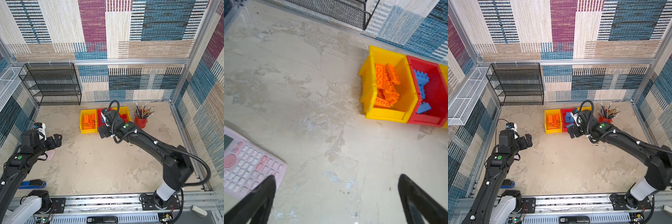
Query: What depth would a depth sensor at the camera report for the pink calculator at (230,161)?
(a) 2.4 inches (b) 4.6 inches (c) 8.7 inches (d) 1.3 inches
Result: (c) 8.7 inches
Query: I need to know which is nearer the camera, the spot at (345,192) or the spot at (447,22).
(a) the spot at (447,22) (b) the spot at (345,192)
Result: (b) the spot at (345,192)
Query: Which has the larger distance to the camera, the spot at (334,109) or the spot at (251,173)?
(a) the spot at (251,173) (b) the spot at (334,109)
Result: (b) the spot at (334,109)
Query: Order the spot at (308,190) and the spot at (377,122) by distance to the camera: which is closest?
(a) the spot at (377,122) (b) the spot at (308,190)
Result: (b) the spot at (308,190)
